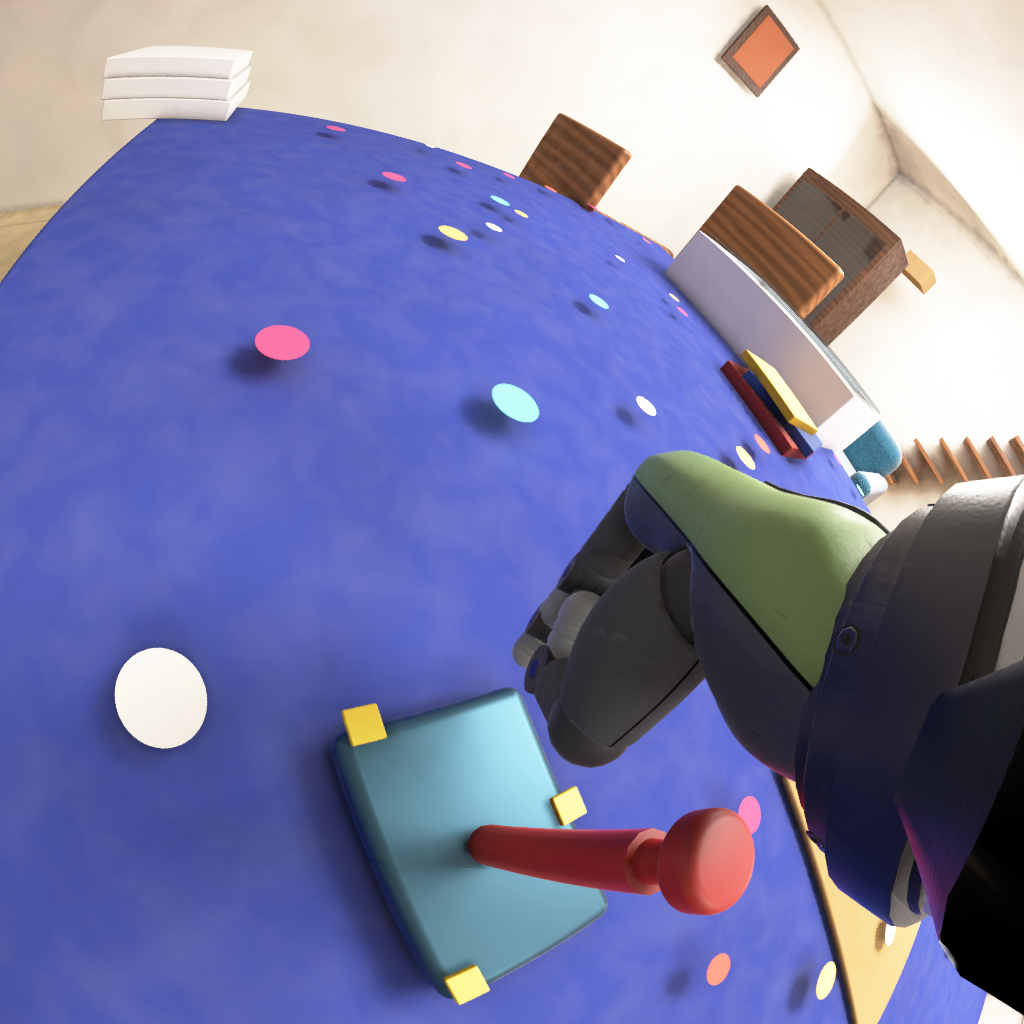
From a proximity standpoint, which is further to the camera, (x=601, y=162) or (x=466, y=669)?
(x=601, y=162)

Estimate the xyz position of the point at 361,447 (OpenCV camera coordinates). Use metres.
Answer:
(-0.100, -0.043, 0.289)

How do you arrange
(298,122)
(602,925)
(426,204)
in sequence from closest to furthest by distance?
(602,925) → (426,204) → (298,122)

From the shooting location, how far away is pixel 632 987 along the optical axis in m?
0.16

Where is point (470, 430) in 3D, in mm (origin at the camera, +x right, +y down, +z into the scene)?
(-32, -63, 349)

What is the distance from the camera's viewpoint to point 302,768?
17.0 centimetres

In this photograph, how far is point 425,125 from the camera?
1.67 meters

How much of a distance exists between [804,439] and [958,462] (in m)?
3.87

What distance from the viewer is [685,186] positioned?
243.2 cm

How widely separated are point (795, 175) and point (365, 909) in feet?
14.33

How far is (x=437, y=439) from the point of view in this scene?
12.87 inches

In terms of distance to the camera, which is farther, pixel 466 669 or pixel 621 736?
pixel 466 669

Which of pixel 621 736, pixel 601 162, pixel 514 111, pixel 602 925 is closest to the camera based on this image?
pixel 621 736

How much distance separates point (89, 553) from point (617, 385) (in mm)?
527

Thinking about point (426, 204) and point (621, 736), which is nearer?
point (621, 736)

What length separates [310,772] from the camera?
0.17 meters

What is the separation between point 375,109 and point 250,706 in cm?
247.5

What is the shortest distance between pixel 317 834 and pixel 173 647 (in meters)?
0.11

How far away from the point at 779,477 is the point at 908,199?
4.85 m

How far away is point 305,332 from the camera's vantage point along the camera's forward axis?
1.054 feet

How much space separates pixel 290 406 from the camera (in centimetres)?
27.7

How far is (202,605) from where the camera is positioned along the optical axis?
186 mm

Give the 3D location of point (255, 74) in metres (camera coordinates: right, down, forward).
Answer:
(-1.129, -1.925, 1.094)
